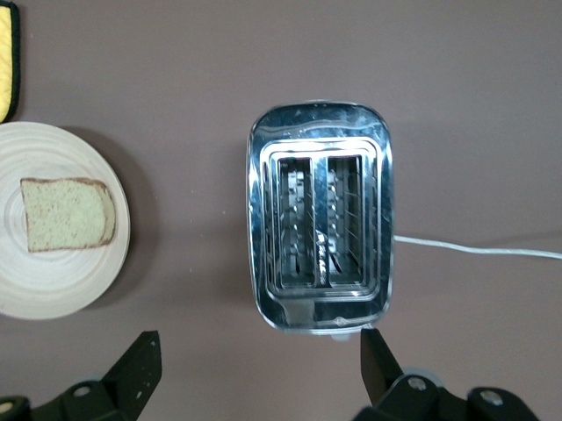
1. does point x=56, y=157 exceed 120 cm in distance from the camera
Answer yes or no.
no
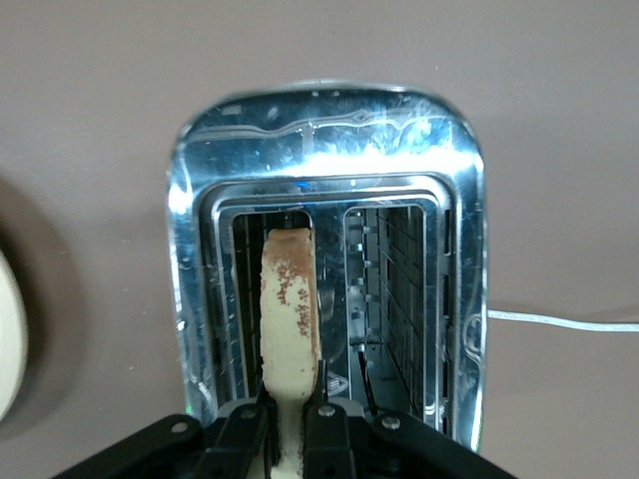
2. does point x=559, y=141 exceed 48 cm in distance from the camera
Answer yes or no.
no
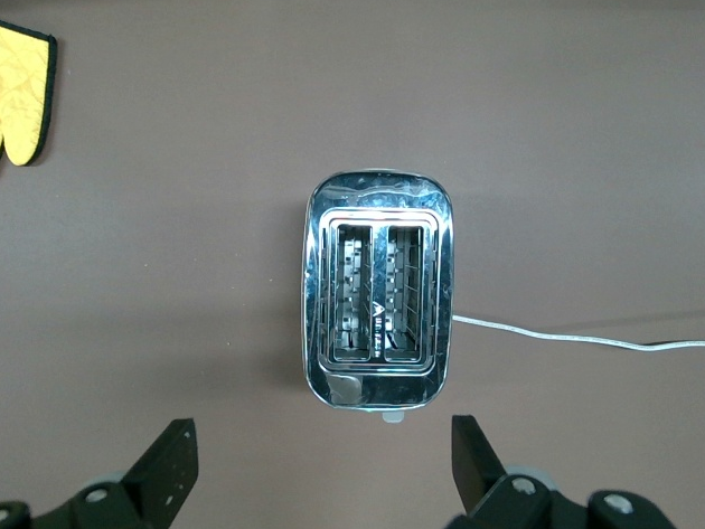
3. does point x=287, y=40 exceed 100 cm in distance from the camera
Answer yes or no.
no
